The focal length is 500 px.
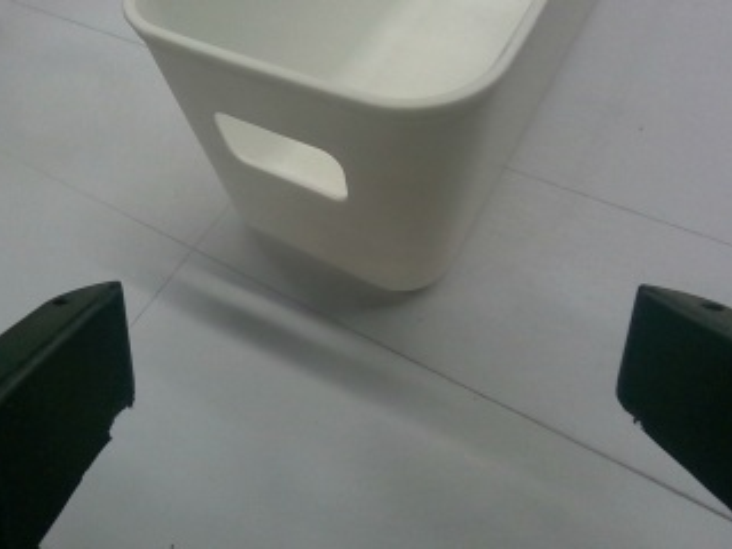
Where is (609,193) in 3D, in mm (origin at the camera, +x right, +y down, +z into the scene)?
(97, -33, 207)

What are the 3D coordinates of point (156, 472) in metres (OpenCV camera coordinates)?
(-0.069, 0.065, 0.158)

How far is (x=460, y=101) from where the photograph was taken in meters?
0.10

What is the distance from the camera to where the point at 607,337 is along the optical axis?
177 mm

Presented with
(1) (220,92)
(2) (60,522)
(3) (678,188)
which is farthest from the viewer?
(3) (678,188)

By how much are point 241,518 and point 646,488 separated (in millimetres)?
122

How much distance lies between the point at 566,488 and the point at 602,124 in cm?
15.4

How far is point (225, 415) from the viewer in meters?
0.17

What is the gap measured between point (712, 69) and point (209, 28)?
0.23 meters

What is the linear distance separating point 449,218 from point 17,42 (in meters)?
0.29

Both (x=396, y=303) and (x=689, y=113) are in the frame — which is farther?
(x=689, y=113)

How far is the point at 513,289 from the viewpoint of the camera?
0.614ft

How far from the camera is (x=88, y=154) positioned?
8.93 inches

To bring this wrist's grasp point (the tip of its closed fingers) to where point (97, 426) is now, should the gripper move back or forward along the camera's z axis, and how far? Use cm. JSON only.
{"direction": "back", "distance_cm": 3.7}

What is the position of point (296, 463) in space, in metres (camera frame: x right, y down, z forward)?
(-0.023, 0.061, 0.159)

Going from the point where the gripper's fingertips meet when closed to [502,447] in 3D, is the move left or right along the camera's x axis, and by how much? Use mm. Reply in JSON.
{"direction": "right", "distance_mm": 43}

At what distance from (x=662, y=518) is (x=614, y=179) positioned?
125mm

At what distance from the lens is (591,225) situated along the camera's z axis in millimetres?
200

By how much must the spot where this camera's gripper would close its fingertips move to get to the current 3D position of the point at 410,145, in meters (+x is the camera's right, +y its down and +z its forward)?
(0.009, -0.034, -0.007)

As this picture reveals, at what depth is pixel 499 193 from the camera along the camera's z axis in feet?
0.68

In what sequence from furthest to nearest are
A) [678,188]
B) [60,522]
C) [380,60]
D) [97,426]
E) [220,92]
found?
[380,60] → [678,188] → [60,522] → [220,92] → [97,426]

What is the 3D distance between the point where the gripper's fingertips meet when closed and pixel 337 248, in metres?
0.06

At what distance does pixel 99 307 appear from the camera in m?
0.08

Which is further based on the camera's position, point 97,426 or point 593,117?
point 593,117

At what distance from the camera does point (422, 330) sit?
7.08 inches

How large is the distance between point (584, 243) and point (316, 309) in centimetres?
10.5

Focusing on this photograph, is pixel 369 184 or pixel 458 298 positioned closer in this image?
pixel 369 184
